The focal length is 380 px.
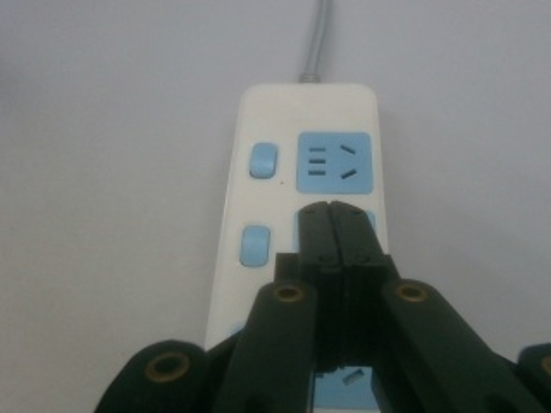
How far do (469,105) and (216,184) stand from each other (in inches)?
6.15

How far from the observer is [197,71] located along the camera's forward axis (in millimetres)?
248

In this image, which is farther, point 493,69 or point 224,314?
point 493,69

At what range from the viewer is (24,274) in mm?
194

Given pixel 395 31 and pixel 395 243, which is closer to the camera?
pixel 395 243

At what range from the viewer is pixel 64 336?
0.582 feet

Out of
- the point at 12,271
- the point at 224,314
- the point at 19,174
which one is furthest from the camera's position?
the point at 19,174

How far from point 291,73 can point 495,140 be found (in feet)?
0.421

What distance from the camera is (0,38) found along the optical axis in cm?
27.9

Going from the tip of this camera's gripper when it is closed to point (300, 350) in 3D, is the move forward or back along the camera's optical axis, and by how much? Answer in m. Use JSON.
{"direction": "back", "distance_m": 0.054}

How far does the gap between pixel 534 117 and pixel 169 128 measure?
0.215 metres

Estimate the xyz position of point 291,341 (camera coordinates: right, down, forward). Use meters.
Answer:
(0.003, 0.022, 0.060)

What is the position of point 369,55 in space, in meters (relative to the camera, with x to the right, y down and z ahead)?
(0.062, -0.099, 0.242)

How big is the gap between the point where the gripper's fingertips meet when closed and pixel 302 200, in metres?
0.054

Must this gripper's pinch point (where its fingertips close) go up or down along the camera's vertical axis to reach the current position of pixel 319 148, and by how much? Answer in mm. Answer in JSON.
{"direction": "up", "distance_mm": 34}

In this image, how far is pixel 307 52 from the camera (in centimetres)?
24.8

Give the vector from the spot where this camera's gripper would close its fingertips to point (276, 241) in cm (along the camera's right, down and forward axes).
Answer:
(-1.4, 0.8, 4.5)

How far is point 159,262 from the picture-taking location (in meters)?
0.190

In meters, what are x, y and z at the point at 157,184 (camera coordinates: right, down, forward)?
(-0.065, -0.012, 0.211)

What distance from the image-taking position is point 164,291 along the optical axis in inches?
7.19

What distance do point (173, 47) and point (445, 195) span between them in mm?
202

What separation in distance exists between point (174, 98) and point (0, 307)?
14.5 centimetres

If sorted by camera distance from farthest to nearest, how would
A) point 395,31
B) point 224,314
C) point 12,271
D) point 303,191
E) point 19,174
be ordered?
1. point 395,31
2. point 19,174
3. point 12,271
4. point 303,191
5. point 224,314

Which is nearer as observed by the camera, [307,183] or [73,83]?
[307,183]

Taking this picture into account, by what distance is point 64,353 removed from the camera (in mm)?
174

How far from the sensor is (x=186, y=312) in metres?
0.177
